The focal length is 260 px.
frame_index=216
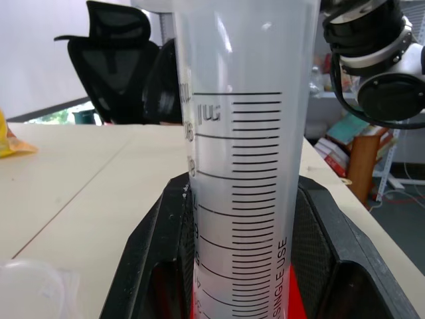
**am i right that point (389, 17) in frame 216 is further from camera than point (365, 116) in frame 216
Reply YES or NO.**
NO

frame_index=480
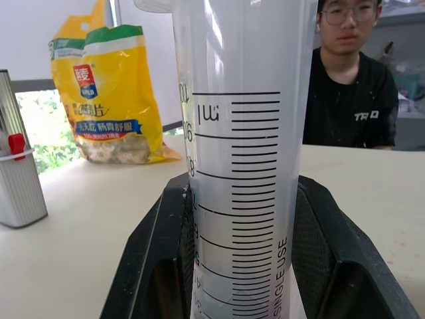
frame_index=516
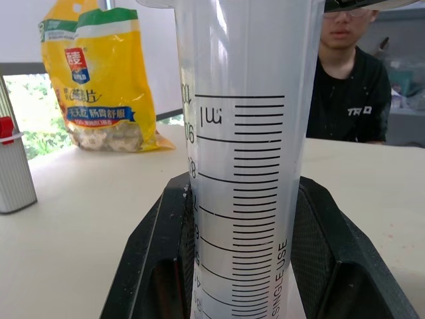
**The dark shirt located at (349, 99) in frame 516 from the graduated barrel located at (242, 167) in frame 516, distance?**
0.96 m

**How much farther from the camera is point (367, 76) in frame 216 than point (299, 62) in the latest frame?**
0.20 m

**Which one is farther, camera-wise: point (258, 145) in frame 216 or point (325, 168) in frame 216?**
Point (325, 168) in frame 216

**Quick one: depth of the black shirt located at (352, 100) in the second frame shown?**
0.88 m

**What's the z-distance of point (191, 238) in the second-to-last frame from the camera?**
0.08 m

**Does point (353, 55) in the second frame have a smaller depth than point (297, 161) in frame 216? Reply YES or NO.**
NO

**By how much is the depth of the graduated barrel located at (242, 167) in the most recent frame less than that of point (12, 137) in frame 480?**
0.20 m

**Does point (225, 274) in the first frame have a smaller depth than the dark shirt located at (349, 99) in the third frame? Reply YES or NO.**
YES

